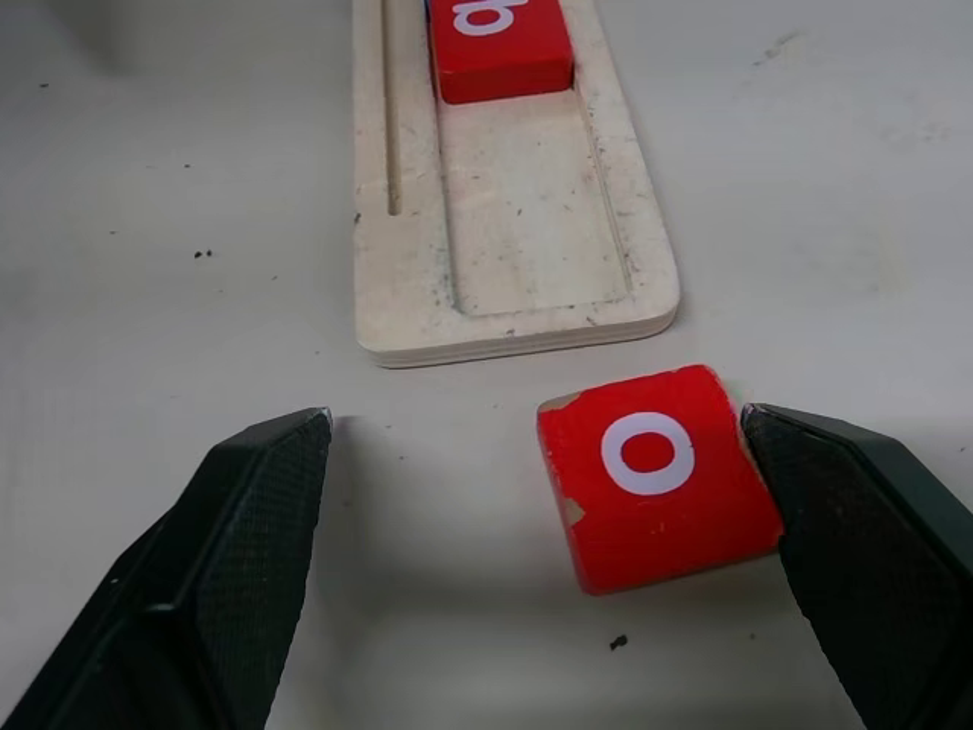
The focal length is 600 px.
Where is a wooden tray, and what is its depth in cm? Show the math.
Position in the image: (511, 236)
Endpoints: (356, 183), (649, 183)
Size in pixels = 649 - 356 = 293 px
Actual size: about 6.1 cm
Depth = focal length * actual size / size in pixels = 600 * 6.1 / 293 = 12.5 cm
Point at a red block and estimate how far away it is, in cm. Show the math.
Position in the image: (663, 498)
Endpoints: (633, 381), (685, 573)
Size in pixels = sqrt((685 - 633)^2 + (573 - 381)^2) = 199 px
Actual size: about 3.1 cm
Depth = focal length * actual size / size in pixels = 600 * 3.1 / 199 = 9.3 cm
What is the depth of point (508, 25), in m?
0.138
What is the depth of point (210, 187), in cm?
13.6
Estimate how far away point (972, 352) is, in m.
0.106
